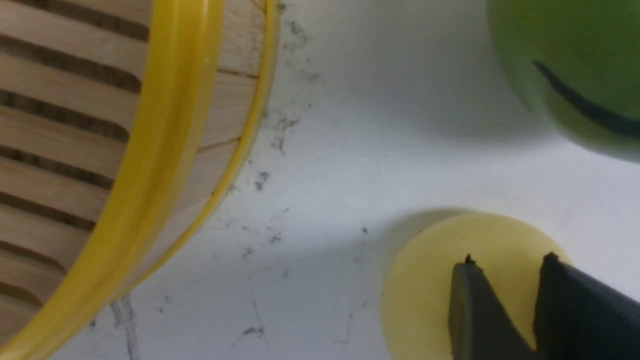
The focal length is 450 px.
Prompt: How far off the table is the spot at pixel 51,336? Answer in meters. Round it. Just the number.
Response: 0.07

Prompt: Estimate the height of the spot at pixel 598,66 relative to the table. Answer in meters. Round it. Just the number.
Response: 0.06

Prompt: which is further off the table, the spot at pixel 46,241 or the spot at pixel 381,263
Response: spot at pixel 46,241

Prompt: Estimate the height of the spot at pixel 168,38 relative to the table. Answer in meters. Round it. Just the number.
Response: 0.07

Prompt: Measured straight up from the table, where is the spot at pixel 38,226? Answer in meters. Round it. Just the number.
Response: 0.03

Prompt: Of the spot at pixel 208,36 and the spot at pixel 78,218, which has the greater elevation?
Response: spot at pixel 208,36

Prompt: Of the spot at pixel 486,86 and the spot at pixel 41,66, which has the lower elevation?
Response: spot at pixel 486,86

